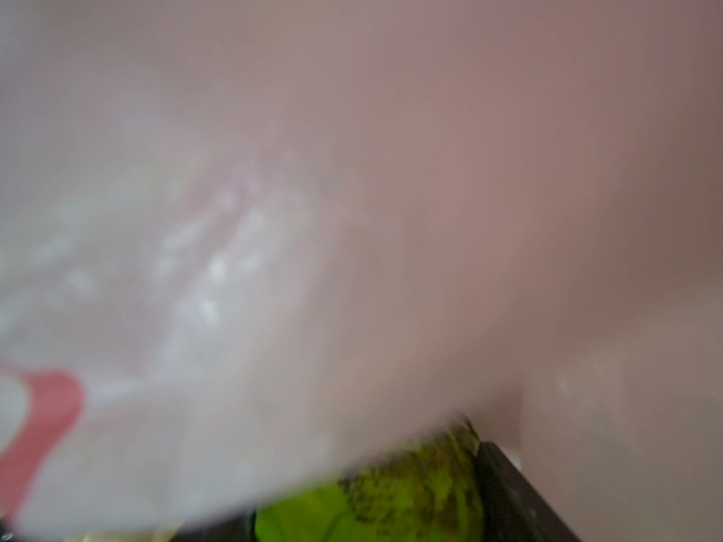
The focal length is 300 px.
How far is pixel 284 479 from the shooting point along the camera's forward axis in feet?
0.470

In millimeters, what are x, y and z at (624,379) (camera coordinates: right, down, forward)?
(97, 37, 106)

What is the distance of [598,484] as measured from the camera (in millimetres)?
103

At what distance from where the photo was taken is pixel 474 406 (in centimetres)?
12.2

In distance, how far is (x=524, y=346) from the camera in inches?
4.70

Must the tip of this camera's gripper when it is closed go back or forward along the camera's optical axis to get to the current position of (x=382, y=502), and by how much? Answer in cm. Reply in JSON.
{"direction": "back", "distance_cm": 2.0}

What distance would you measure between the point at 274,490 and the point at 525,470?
115mm

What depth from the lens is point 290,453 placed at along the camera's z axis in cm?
14.6

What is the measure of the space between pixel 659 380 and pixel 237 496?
0.139 meters

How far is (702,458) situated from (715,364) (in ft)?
0.097

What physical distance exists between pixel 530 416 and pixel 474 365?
0.088ft

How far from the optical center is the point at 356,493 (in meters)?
0.073

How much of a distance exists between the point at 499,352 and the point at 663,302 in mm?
59

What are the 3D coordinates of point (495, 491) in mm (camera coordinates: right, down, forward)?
(34, 52, 73)

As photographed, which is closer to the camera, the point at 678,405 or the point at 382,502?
the point at 382,502

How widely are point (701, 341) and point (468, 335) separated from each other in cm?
7.8

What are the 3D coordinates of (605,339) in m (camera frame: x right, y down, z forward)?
(0.093, 0.025, 0.110)

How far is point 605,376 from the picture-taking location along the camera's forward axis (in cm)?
10.8

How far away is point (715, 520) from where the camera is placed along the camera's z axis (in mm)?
90

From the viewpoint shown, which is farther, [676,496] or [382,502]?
[676,496]

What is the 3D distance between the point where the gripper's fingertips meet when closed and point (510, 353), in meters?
0.069

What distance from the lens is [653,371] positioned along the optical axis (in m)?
0.103

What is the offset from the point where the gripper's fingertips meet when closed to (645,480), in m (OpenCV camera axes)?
(0.096, 0.013, 0.006)
